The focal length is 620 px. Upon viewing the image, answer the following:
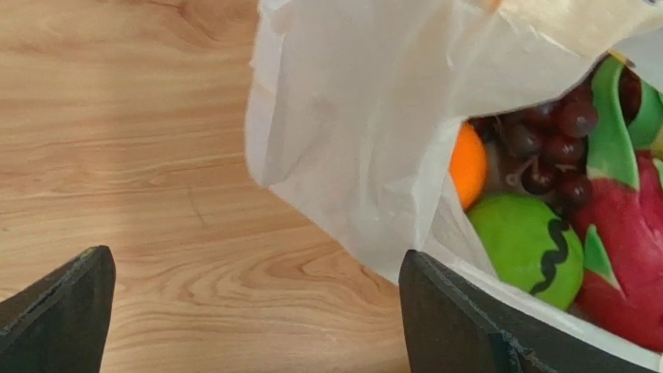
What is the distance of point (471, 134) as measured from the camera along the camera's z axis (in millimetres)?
378

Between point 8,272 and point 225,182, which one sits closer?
point 8,272

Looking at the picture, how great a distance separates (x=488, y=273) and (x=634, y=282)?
0.090 metres

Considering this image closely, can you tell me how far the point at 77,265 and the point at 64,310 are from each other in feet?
0.067

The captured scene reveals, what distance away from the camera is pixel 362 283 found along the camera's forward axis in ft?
1.311

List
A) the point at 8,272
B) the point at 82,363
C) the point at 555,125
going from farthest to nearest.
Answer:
1. the point at 555,125
2. the point at 8,272
3. the point at 82,363

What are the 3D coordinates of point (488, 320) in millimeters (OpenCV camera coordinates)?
(25, 22, 102)

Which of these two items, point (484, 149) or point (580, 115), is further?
point (484, 149)

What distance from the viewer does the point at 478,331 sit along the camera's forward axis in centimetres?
10.0

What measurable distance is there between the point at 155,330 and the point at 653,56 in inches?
11.96

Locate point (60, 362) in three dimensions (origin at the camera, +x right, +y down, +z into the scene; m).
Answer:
(-0.048, 0.031, 0.103)

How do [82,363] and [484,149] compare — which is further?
[484,149]

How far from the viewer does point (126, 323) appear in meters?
0.351

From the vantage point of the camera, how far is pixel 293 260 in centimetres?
38.7

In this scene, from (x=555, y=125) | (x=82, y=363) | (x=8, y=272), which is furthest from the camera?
(x=555, y=125)

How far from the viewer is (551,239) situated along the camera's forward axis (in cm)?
35.1

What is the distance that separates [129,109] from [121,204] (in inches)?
2.31

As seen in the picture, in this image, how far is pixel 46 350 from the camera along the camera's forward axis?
0.096 m

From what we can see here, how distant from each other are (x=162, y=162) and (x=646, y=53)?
26.8 cm

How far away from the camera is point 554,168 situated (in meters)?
0.379

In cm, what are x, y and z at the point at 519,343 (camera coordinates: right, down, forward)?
(2.7, 2.3, 9.2)

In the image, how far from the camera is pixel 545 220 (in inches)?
14.07

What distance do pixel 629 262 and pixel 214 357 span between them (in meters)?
0.240
